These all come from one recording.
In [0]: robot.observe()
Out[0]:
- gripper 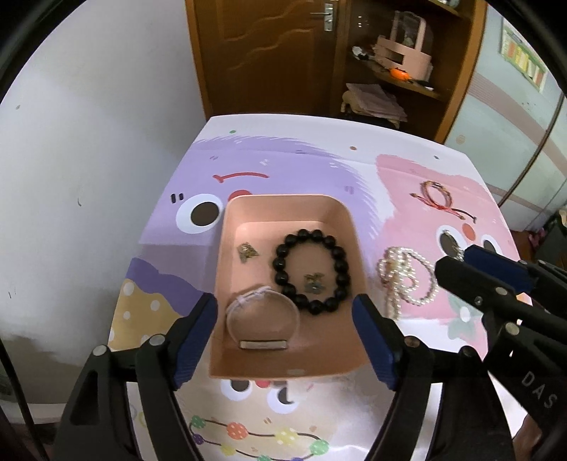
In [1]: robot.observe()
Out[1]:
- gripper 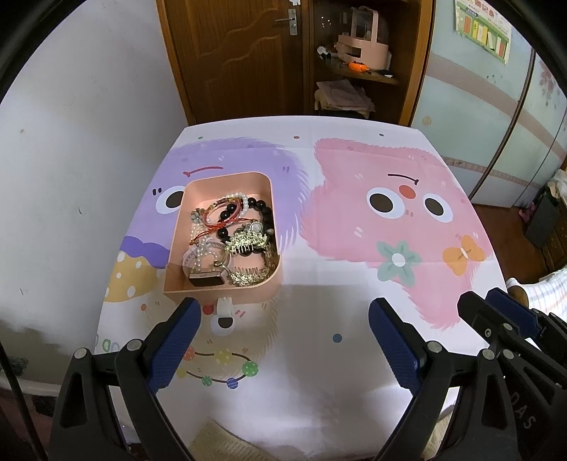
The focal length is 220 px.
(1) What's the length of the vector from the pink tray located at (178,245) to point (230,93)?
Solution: 140.2 cm.
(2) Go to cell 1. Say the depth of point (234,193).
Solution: 33.0 cm.
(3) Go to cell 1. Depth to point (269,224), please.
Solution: 28.7 cm.
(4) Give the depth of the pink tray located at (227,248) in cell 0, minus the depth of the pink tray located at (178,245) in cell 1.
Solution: -4.4 cm.
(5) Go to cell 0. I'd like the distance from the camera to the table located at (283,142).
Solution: 35.7 cm.
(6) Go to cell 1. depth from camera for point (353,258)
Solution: 27.2 cm.
